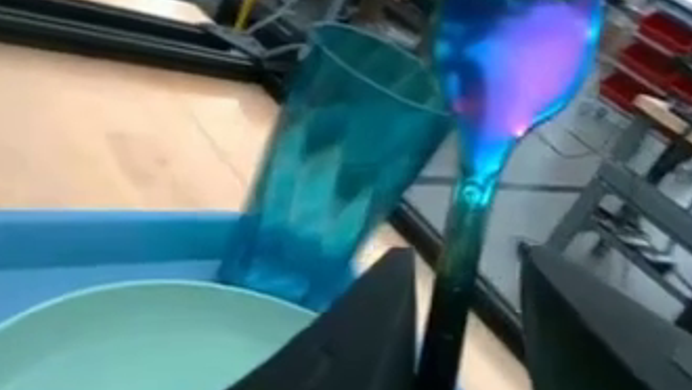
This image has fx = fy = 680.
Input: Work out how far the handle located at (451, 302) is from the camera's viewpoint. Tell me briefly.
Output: The handle located at (451, 302) is at a depth of 9.5 cm.
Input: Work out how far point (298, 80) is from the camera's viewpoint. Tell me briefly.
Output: Point (298, 80) is at a depth of 32.9 cm.
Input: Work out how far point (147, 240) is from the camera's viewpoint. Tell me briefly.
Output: Point (147, 240) is at a depth of 37.7 cm.
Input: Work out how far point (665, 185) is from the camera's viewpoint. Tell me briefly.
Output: Point (665, 185) is at a depth of 287.6 cm.
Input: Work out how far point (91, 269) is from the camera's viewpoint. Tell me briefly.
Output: Point (91, 269) is at a depth of 35.6 cm.
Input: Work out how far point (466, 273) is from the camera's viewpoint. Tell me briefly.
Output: Point (466, 273) is at a depth of 9.6 cm.
